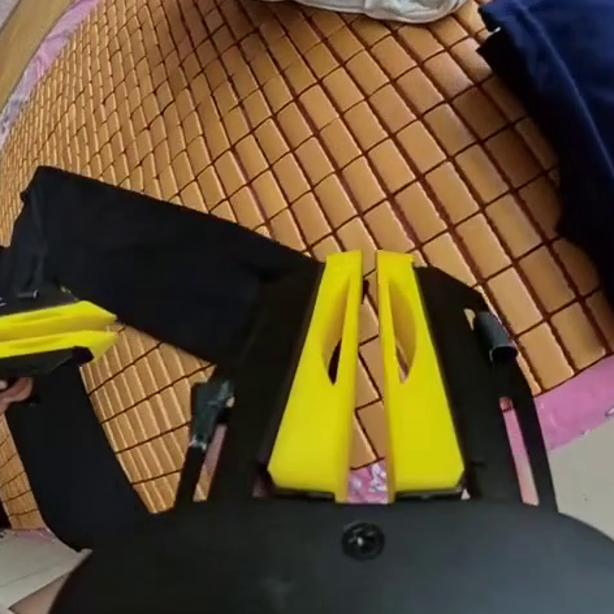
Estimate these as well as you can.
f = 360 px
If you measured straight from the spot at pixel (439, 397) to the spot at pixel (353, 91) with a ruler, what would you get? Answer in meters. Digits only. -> 0.223
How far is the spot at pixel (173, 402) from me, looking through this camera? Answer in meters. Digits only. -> 0.309
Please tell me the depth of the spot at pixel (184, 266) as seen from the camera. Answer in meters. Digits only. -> 0.290
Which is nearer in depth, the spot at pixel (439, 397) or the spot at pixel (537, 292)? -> spot at pixel (439, 397)
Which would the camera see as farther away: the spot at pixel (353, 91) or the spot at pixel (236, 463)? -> spot at pixel (353, 91)
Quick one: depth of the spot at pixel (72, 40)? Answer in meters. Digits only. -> 0.463
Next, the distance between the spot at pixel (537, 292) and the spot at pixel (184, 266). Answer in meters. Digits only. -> 0.256
